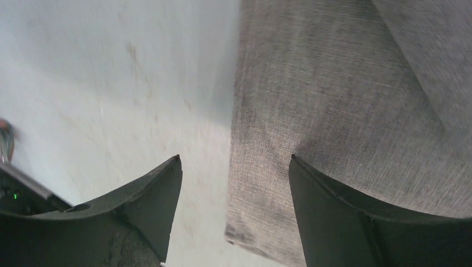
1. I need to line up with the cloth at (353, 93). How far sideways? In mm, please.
59 mm right
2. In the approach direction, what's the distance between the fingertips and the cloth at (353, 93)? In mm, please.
9 mm
